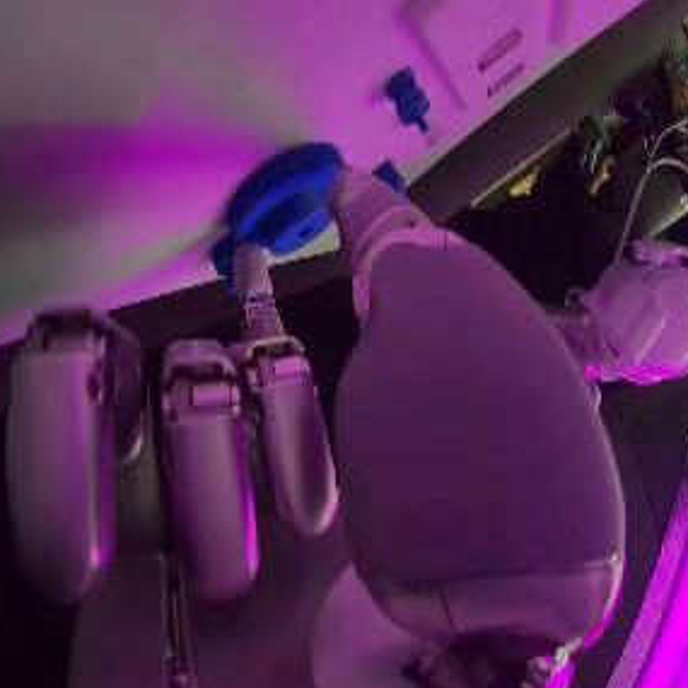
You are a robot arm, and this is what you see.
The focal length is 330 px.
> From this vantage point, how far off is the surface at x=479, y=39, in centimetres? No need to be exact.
The surface at x=479, y=39 sits about 10 centimetres away.
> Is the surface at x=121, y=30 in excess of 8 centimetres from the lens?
No
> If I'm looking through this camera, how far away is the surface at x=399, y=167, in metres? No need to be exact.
Looks like 0.21 metres.
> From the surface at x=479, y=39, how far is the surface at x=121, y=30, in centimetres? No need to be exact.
About 12 centimetres.
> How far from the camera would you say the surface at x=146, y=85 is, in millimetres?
58 millimetres.
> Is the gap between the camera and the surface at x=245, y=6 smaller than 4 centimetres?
No
